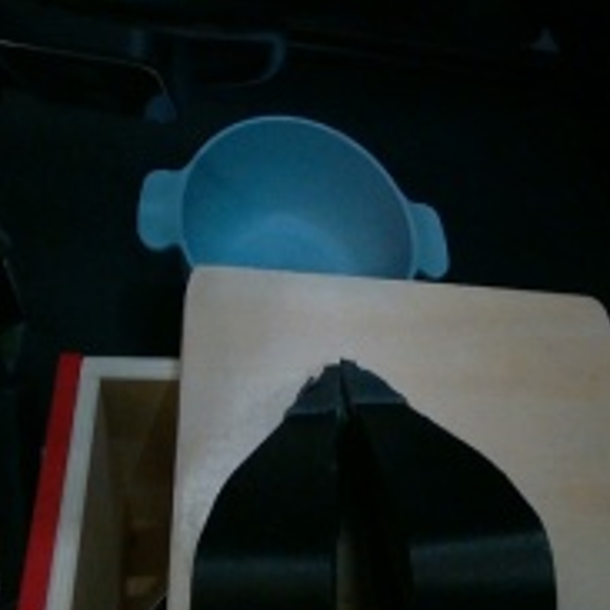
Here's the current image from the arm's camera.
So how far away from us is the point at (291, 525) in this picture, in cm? 7.8cm
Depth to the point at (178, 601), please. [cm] 11.7cm
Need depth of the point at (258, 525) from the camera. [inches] 3.1in
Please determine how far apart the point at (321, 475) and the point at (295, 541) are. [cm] 1.6cm
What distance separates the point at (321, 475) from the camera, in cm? 9.0cm
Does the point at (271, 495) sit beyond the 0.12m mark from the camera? Nope
